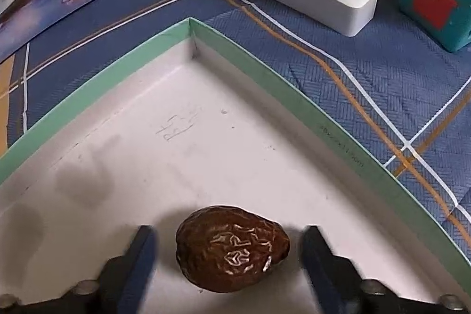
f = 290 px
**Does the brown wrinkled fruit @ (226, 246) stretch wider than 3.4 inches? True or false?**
false

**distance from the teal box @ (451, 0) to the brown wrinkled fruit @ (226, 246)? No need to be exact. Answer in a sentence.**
The vector from the teal box @ (451, 0) to the brown wrinkled fruit @ (226, 246) has a length of 9 inches.

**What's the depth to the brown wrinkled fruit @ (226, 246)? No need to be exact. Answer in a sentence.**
The estimated depth of the brown wrinkled fruit @ (226, 246) from the camera is 4 inches.

